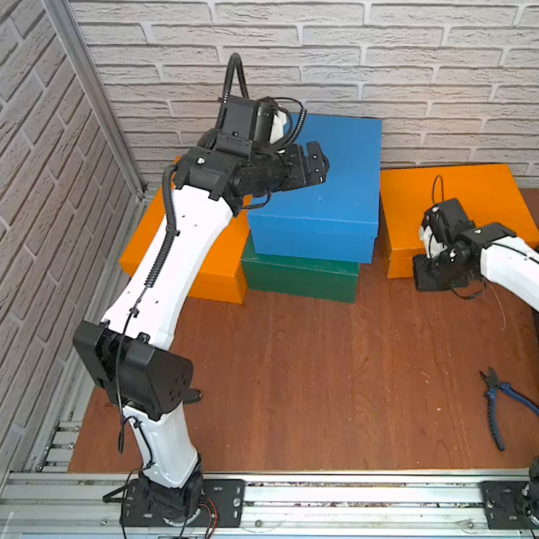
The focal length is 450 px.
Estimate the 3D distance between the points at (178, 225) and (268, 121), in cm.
18.8
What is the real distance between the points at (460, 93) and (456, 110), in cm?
4.5
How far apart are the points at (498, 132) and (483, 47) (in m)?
0.249
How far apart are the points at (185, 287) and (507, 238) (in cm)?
45.4
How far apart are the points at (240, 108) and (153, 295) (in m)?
0.255
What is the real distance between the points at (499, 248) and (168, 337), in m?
0.452
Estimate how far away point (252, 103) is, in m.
0.564
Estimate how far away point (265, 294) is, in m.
1.020
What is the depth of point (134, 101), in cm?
106.2
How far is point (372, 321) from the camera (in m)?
0.979
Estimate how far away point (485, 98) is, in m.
1.072
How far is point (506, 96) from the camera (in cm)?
105.9
